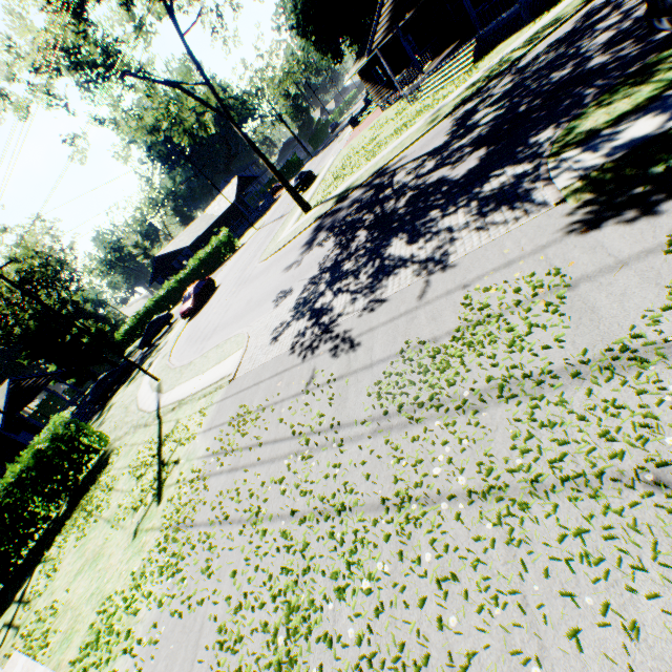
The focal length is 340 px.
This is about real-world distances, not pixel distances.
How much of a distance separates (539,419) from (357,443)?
2.64m

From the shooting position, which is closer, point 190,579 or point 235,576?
point 235,576

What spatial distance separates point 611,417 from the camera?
327 centimetres

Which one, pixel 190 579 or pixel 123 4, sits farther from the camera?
pixel 123 4

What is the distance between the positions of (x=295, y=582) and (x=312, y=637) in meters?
0.67

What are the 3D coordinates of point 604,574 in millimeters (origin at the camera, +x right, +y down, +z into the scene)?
(2054, 1829, 2572)

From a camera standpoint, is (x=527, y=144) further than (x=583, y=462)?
Yes

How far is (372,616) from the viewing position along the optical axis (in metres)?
3.53

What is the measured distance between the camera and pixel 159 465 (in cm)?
1070

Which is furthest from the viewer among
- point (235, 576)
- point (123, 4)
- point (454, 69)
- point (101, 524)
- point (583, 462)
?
point (454, 69)

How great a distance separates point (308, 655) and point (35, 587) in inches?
505

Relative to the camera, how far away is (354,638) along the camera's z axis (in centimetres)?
350

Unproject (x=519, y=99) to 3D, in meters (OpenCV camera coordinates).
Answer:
(5.83, -7.54, 10.70)

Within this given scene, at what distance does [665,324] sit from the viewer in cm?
349

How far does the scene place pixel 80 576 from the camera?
9117 mm

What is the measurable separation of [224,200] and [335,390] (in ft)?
189

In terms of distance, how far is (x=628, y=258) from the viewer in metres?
4.30

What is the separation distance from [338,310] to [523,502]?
666cm

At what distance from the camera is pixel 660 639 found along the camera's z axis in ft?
7.34

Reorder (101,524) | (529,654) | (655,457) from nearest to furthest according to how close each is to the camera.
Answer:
(529,654) < (655,457) < (101,524)

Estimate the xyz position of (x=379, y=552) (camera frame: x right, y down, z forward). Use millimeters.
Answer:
(503, 2503, 3879)

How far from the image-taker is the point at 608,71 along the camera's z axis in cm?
796

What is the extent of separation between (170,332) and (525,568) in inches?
1371
